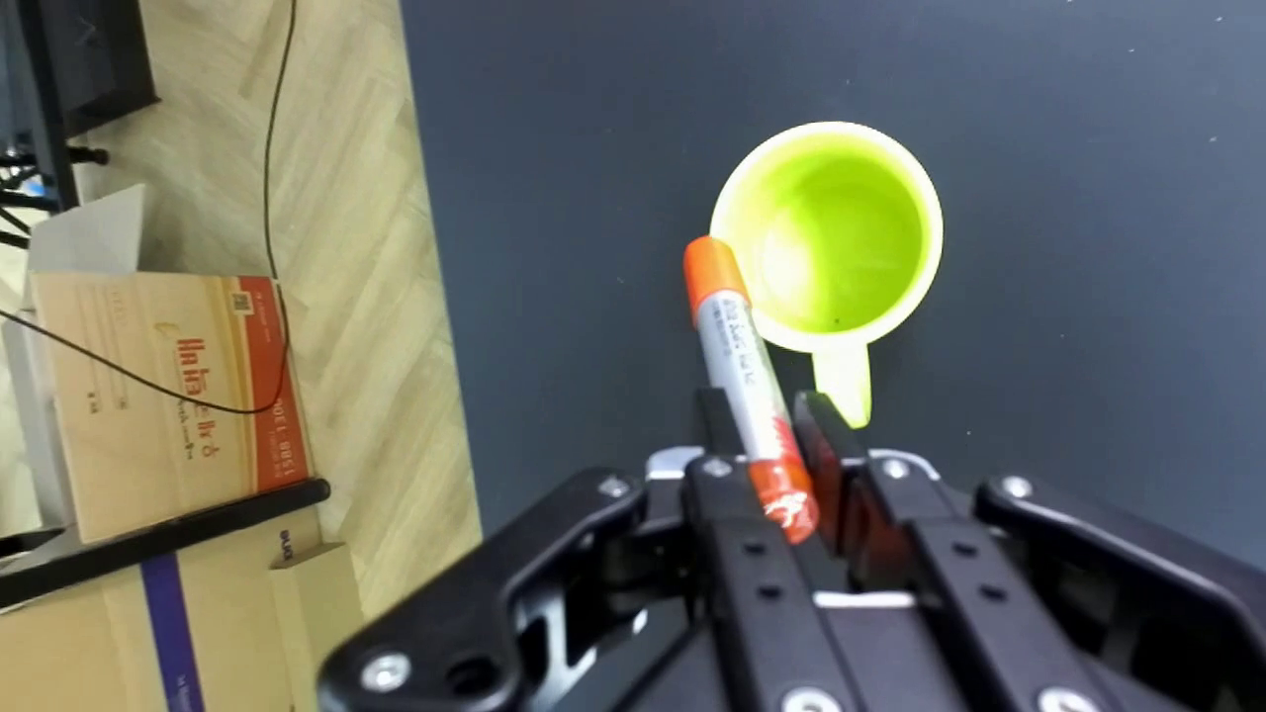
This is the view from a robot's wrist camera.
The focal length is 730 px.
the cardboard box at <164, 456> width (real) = 16.2 inches.
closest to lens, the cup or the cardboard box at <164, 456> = The cup.
